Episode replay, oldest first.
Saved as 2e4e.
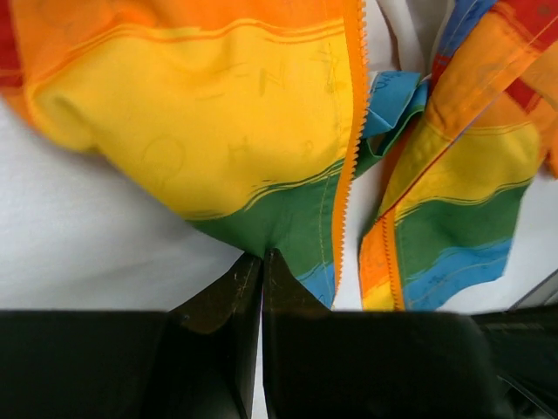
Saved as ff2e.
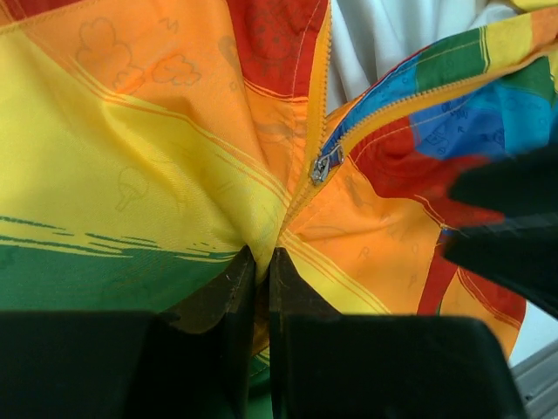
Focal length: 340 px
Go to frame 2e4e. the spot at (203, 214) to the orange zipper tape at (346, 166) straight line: 0.06 m
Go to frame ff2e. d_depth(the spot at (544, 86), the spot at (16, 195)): 0.10 m
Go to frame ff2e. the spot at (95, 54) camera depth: 0.12 m
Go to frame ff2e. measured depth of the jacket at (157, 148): 0.13 m
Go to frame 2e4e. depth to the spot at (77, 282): 0.13 m
